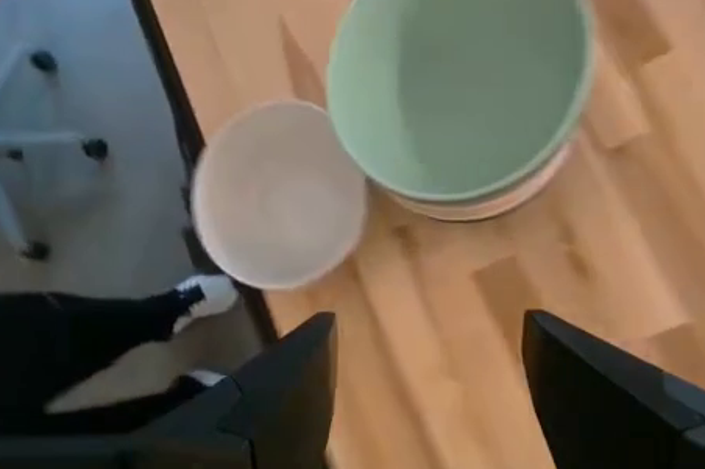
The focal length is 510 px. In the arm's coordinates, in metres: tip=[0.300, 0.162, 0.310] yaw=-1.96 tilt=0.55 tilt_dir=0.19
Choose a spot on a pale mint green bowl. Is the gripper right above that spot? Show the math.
Pale mint green bowl: pixel (460, 66)
Going straight down, the gripper lands at: (528, 306)
Error right in the image ≈ -0.032 m
Error up in the image ≈ 0.159 m
Image right, in the arm's axes = (cos(yaw), sin(yaw)) = (cos(-1.96), sin(-1.96)) = (-0.379, -0.925)
Image up, in the arm's axes = (-sin(yaw), cos(yaw)) = (0.925, -0.379)
Move = error right * image right + error up * image up = -0.032 * (-0.379, -0.925) + 0.159 * (0.925, -0.379) = (0.159, -0.031) m
Target = tip + move = (0.300, 0.162) + (0.159, -0.031) = (0.459, 0.131) m
Distance to move = sqrt(0.159^2 + (-0.031)^2) = 0.162 m
Lined up (within 0.02 m)? 0.162 >= 0.02, so no
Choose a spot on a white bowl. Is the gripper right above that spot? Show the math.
White bowl: pixel (279, 208)
Going straight down, the gripper lands at: (528, 306)
Error right in the image ≈ -0.221 m
Error up in the image ≈ 0.090 m
Image right, in the arm's axes = (cos(yaw), sin(yaw)) = (cos(-1.96), sin(-1.96)) = (-0.379, -0.925)
Image up, in the arm's axes = (-sin(yaw), cos(yaw)) = (0.925, -0.379)
Move = error right * image right + error up * image up = -0.221 * (-0.379, -0.925) + 0.090 * (0.925, -0.379) = (0.167, 0.170) m
Target = tip + move = (0.300, 0.162) + (0.167, 0.170) = (0.467, 0.332) m
Distance to move = sqrt(0.167^2 + 0.170^2) = 0.238 m
Lined up (within 0.02 m)? 0.238 >= 0.02, so no
